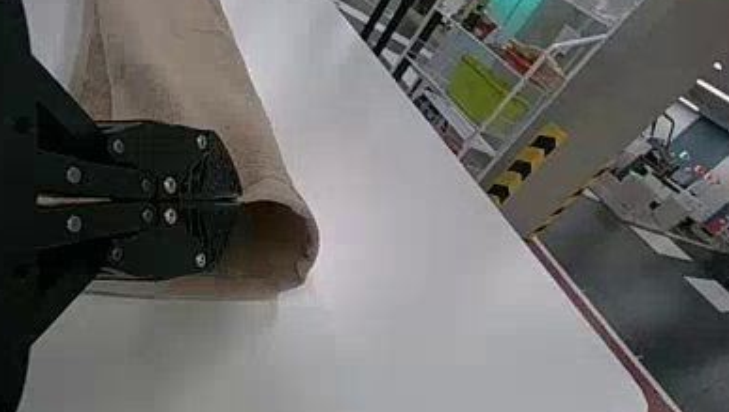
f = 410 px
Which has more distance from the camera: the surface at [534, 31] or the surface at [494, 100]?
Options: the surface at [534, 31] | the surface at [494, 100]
the surface at [534, 31]
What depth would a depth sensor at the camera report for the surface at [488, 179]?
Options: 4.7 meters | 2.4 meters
2.4 meters
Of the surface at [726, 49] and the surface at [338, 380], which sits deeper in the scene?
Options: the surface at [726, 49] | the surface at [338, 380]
the surface at [726, 49]
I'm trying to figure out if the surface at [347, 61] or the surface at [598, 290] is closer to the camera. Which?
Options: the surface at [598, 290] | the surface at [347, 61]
the surface at [347, 61]
